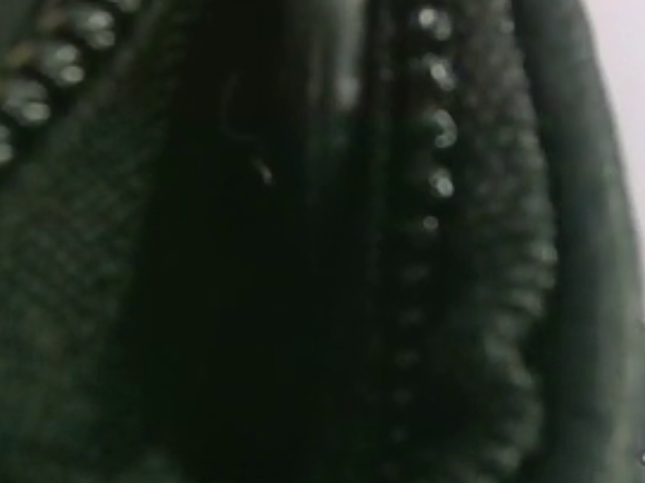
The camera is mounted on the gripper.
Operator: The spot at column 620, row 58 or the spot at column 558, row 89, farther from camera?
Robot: Of the spot at column 620, row 58 and the spot at column 558, row 89, the one sitting further away is the spot at column 620, row 58.
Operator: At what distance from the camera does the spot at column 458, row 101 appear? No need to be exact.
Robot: From the viewpoint of this photo, the spot at column 458, row 101 is 6cm away.
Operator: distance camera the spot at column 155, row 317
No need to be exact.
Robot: The spot at column 155, row 317 sits 7cm from the camera.
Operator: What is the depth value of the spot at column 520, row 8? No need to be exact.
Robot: From the lens, the spot at column 520, row 8 is about 6cm away.
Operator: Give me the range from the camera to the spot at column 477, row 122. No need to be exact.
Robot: By my estimate, the spot at column 477, row 122 is 6cm from the camera.
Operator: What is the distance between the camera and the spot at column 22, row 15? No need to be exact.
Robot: The camera is separated from the spot at column 22, row 15 by 6cm.
